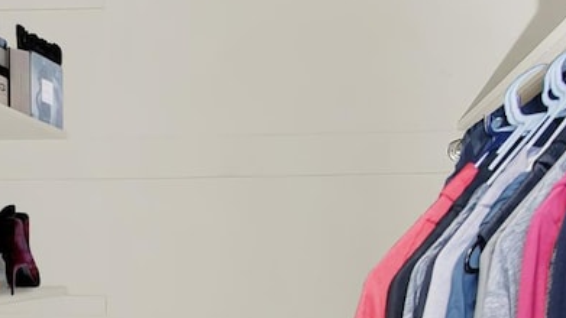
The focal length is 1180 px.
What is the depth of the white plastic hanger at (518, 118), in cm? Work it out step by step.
Endpoints: (546, 66), (494, 170)
Actual span ≈ 16.5 cm
Span in the image = √((546 - 494)² + (170 - 66)²) = 116 px
Depth = focal length · actual span / span in the image = 1180 · 16.5 / 116 = 167.8 cm
